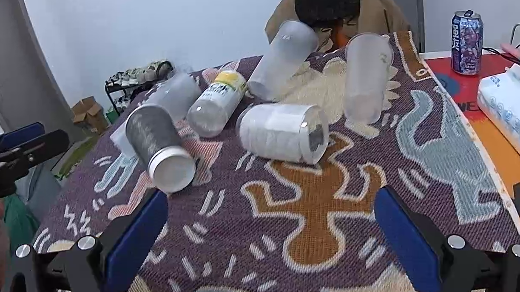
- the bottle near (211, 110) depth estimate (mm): 402
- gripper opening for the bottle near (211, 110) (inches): 2.3
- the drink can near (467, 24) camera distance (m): 0.335
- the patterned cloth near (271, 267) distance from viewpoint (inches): 8.3
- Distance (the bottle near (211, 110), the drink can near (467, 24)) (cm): 46.0
